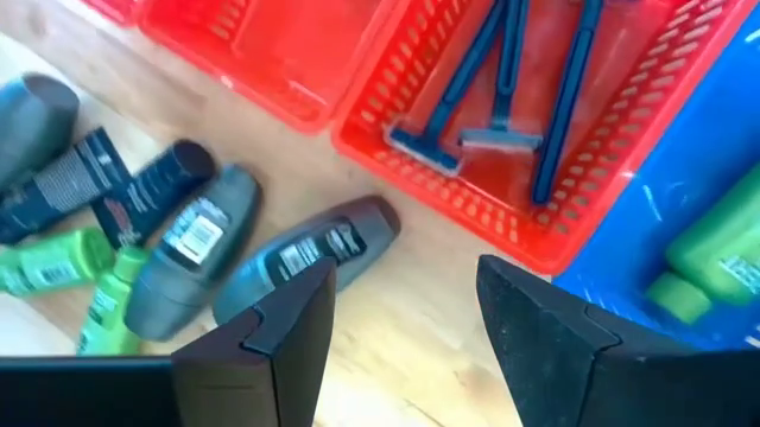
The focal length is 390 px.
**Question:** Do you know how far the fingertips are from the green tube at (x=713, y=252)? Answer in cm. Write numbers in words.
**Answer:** fifteen centimetres

